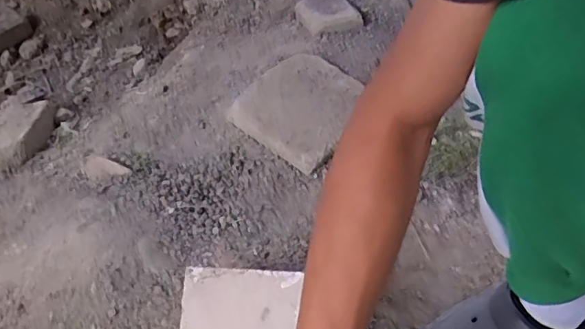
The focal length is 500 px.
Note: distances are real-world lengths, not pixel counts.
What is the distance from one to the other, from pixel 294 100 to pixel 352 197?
0.479 metres

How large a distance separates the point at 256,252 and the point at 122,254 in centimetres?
18.4

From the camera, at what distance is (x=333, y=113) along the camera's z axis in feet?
2.640

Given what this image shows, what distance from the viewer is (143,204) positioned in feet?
2.526

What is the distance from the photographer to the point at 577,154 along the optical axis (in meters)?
0.278

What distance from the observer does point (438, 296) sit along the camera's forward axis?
25.31 inches

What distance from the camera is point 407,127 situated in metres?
0.365

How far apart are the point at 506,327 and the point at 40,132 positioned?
3.226ft

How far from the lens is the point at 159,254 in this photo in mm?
686

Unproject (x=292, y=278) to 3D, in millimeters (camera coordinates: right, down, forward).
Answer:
(0, 125, 545)

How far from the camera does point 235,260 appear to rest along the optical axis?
0.685 m

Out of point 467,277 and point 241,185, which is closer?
point 467,277

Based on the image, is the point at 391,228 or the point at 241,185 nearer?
the point at 391,228

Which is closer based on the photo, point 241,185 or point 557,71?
point 557,71

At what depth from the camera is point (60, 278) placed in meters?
0.655

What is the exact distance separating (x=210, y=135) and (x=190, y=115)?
7.3 centimetres

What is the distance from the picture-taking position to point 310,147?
762mm

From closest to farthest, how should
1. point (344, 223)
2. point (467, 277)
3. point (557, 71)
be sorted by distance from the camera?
point (557, 71) → point (344, 223) → point (467, 277)

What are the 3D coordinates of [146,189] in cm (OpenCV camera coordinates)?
(-23.5, 4.0, 79.7)

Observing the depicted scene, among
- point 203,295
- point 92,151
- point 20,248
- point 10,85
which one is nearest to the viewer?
point 203,295

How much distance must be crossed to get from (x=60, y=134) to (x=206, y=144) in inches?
17.28

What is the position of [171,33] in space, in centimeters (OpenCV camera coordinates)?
(-31.7, -34.3, 130.7)

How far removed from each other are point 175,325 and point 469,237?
419 millimetres
